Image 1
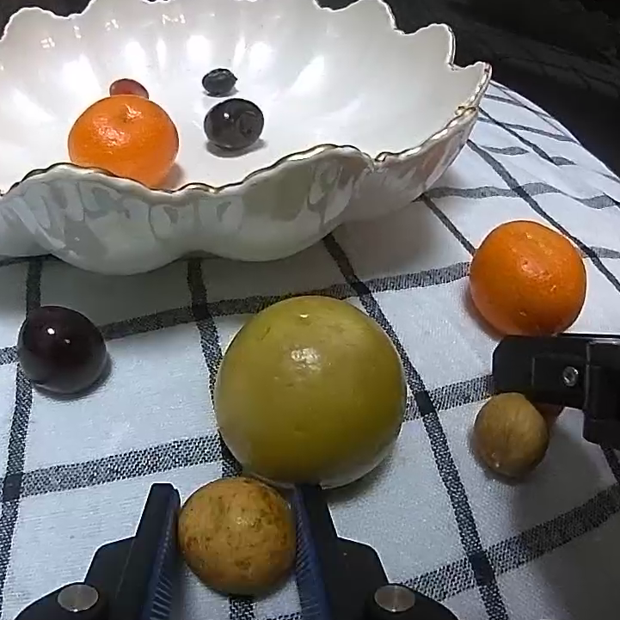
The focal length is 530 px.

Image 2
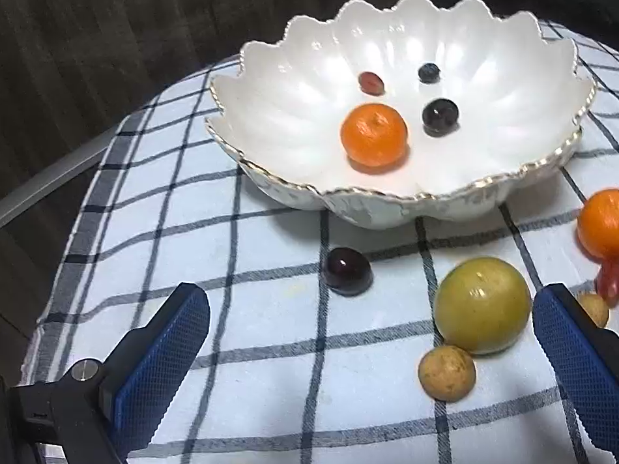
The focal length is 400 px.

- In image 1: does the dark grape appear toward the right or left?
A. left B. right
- A. left
